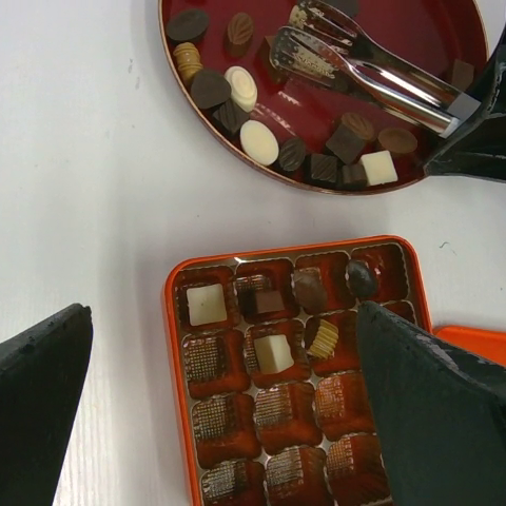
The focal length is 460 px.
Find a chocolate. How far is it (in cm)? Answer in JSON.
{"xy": [259, 141], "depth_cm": 36.2}
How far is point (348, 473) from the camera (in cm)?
32.7
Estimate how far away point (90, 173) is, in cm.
35.0
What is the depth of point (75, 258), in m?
0.337
